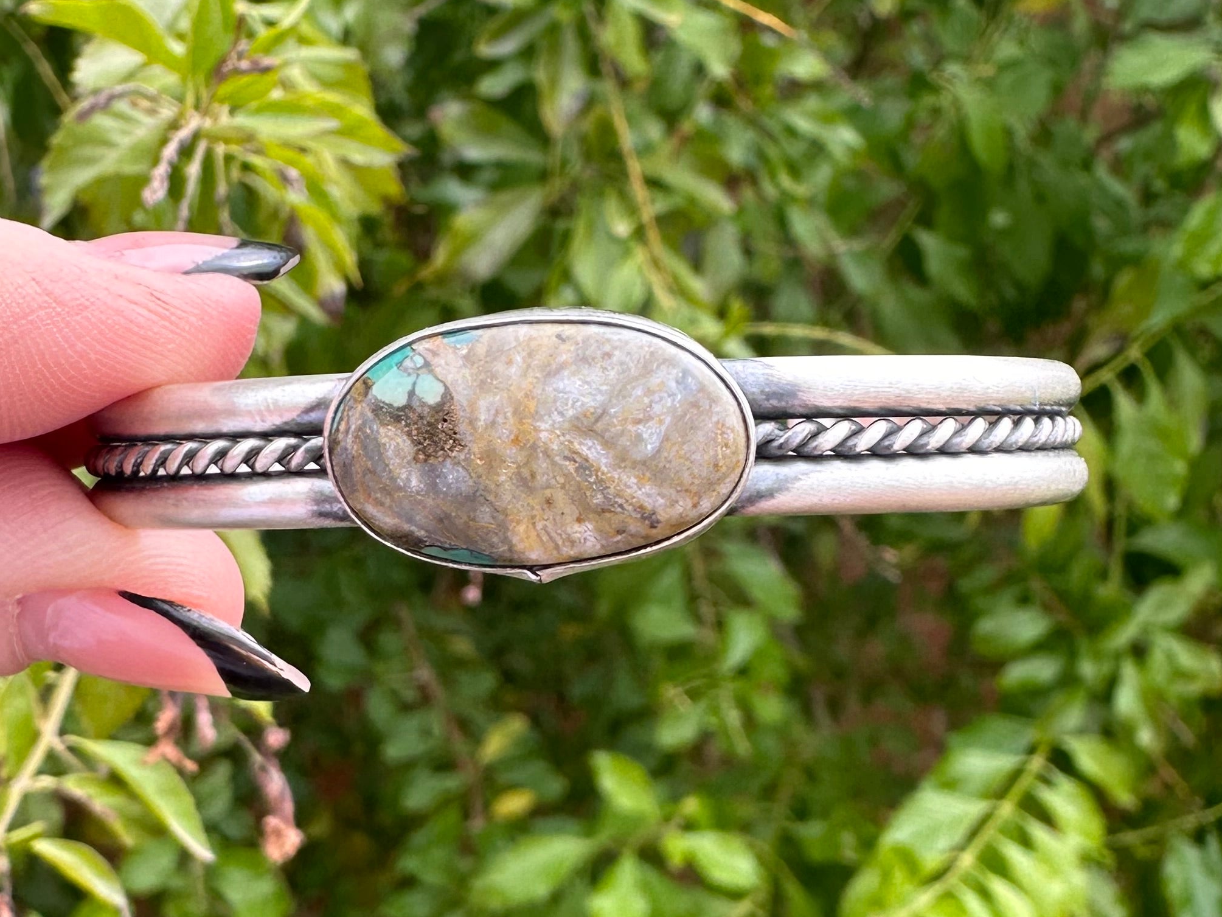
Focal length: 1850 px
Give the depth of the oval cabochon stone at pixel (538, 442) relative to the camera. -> Relative to the camera, the oval cabochon stone at pixel (538, 442) sits at a depth of 11.4 centimetres.
